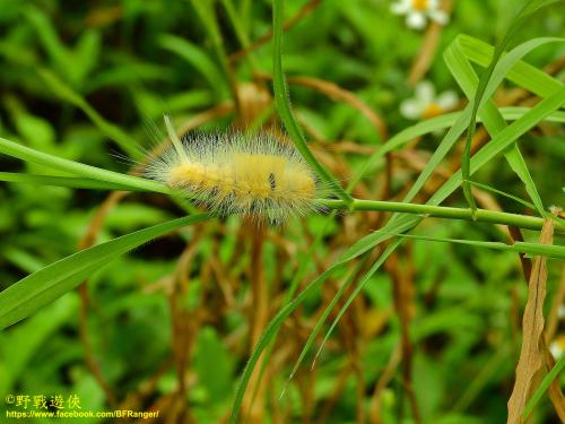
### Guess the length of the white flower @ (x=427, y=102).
About 2.5 cm

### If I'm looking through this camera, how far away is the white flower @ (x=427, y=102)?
About 53.1 cm

